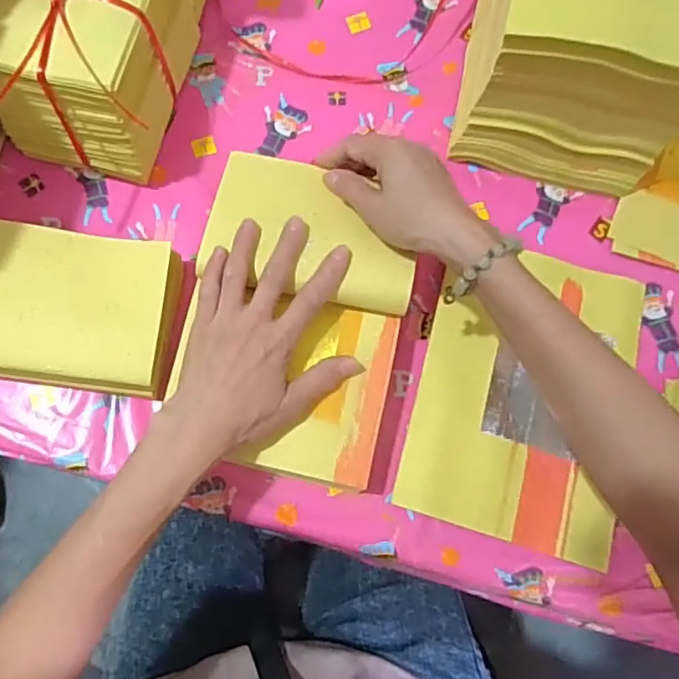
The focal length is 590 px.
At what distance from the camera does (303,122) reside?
53.8 cm

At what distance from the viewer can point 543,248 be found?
53.6cm

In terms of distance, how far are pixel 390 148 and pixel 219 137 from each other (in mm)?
193

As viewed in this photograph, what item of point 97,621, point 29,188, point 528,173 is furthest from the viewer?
point 528,173

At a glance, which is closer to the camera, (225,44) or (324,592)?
(225,44)

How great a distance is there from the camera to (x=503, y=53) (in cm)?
41.9

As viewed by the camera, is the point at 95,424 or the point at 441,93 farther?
the point at 441,93

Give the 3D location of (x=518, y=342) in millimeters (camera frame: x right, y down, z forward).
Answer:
(110, 1, 391)

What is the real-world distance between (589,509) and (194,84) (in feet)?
1.59

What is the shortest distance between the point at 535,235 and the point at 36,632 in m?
0.47

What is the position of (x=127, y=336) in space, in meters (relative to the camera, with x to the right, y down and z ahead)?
(-0.160, -0.003, 0.426)

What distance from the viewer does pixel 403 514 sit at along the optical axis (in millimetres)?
475

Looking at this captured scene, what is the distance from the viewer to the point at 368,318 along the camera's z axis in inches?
17.80

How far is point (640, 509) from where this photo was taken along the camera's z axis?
0.37 metres

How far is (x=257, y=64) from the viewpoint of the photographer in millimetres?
545

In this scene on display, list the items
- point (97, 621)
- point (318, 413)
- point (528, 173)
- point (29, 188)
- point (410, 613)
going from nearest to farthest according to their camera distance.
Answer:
point (97, 621), point (318, 413), point (29, 188), point (528, 173), point (410, 613)

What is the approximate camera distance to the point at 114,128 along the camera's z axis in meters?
0.43

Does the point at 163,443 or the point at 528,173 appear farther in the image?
the point at 528,173

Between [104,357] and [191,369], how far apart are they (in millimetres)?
79

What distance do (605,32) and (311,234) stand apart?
0.785ft

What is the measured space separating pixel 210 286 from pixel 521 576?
0.32 meters

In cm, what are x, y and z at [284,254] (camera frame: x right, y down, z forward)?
(-4.1, -6.1, 41.8)

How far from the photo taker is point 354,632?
23.20 inches
